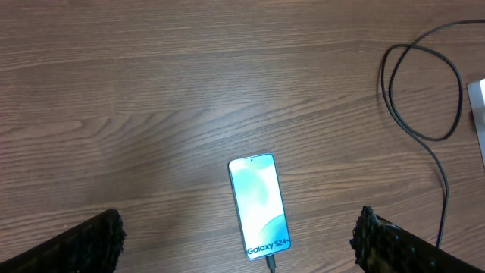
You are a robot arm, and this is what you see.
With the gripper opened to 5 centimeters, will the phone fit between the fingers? No
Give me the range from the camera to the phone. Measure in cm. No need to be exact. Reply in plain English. Seen from the camera, the phone lies at a depth of 39 centimeters.
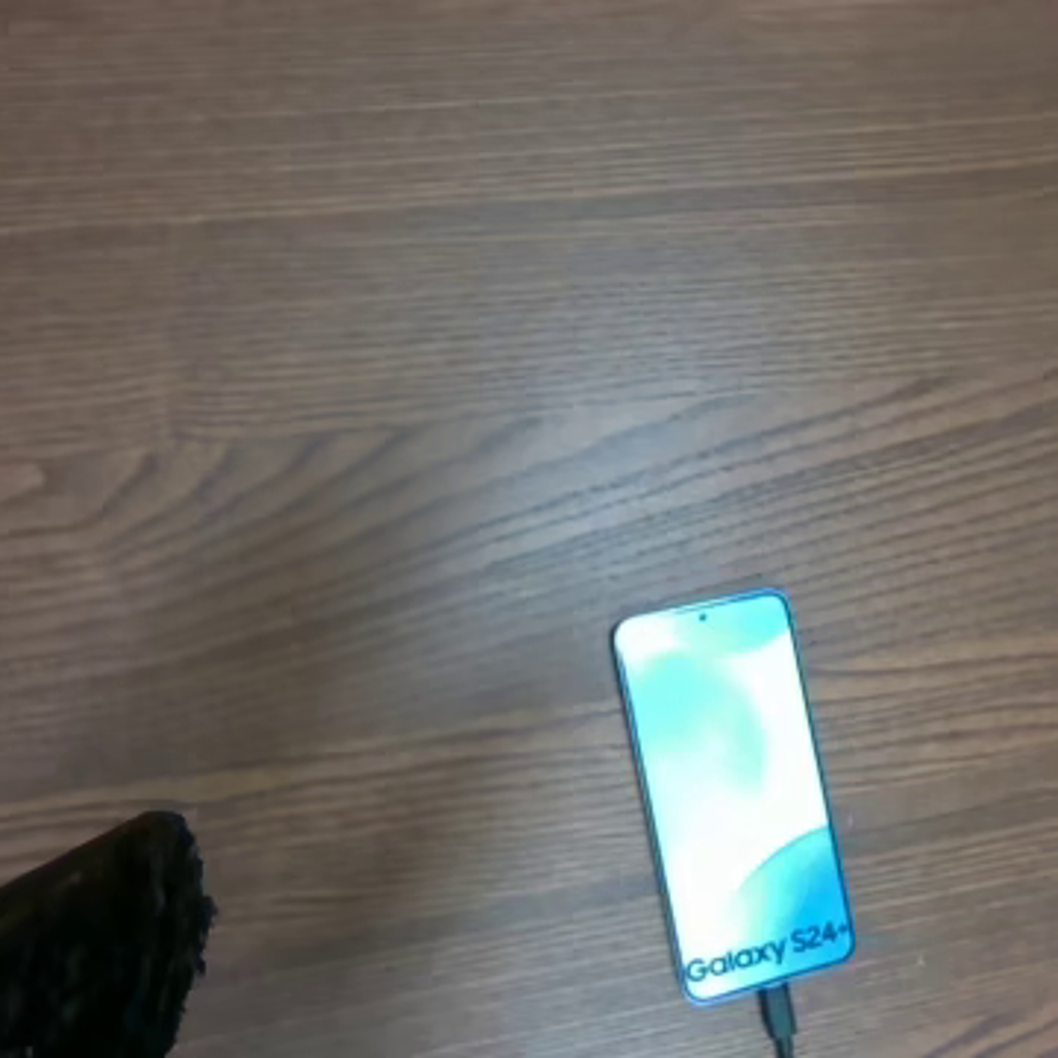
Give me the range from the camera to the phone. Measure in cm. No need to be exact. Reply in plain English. Seen from the camera, the phone lies at a depth of 39 centimeters.
